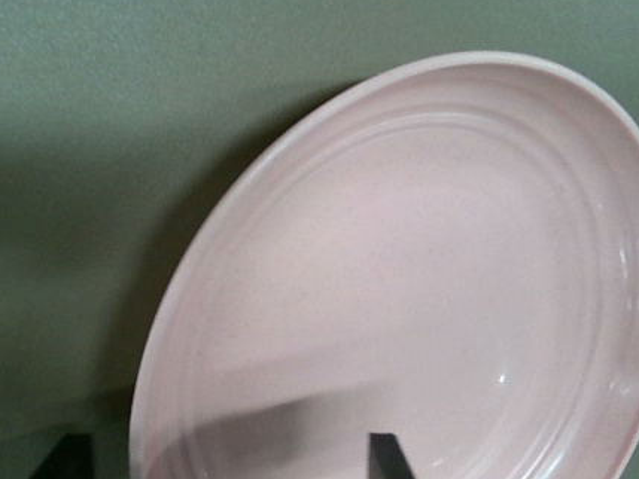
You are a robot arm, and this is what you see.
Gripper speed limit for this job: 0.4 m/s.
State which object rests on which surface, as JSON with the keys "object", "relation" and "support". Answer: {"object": "pale pink plate", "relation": "on", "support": "green surface"}
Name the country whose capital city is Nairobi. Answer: Kenya
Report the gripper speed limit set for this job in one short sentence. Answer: The gripper speed limit is 0.4 m/s.
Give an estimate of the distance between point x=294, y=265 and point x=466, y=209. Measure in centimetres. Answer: 6.3 cm
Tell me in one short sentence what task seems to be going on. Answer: The gripper seems to be positioned over the plate, perhaps to pick it up or to place something on it.
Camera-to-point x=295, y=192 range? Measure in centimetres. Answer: 15.9 cm
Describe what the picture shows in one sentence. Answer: A pale pink plate with a raised rim lies on a plain green surface, with the dark tips of a gripper showing at the bottom edge.
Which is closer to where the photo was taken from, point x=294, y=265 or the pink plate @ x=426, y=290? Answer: point x=294, y=265
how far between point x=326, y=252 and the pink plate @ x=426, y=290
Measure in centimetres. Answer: 4.2 cm
